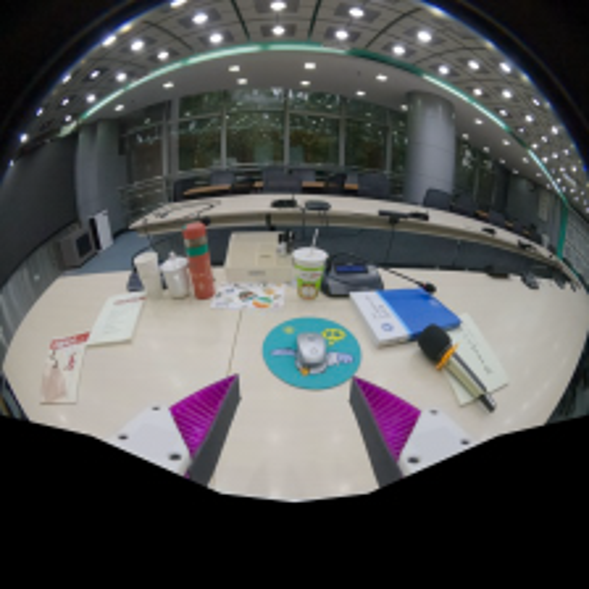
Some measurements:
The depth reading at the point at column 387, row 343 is 50 cm.
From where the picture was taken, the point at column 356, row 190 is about 347 cm away.
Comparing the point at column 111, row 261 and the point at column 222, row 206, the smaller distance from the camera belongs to the point at column 222, row 206.
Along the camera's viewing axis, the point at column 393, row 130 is 427 cm out.
